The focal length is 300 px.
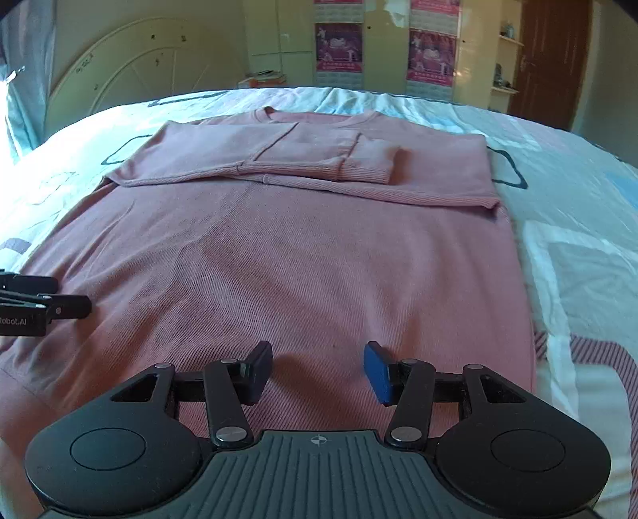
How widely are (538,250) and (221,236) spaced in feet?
0.91

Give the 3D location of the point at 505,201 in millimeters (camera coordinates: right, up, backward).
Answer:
(196, 79, -264)

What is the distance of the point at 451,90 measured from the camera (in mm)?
1951

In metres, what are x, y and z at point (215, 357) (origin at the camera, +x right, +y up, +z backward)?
(-0.060, -0.047, -0.160)

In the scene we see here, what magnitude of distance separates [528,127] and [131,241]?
0.69 meters

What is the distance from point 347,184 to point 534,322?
0.645 feet

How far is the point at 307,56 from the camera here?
6.604 feet

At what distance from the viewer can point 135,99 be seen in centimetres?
109.7

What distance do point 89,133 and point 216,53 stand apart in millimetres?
1633

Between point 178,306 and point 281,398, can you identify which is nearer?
point 281,398

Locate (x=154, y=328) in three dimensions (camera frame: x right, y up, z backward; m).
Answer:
(-0.108, -0.034, -0.172)

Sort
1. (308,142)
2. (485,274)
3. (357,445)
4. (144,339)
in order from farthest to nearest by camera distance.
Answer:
1. (308,142)
2. (485,274)
3. (144,339)
4. (357,445)

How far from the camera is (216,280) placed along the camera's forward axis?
19.9cm

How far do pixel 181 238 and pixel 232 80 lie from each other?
2.35m

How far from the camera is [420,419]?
6.2 cm

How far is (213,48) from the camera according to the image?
1550 mm

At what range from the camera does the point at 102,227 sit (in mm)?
259

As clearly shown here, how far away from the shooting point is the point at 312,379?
15.1 cm

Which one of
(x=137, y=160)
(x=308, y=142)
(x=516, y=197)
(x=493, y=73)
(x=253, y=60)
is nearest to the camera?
(x=516, y=197)

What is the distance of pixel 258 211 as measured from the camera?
0.25 metres

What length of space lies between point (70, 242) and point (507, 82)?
3.26 meters

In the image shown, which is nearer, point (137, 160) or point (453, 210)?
point (453, 210)

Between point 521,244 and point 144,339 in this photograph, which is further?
point 521,244
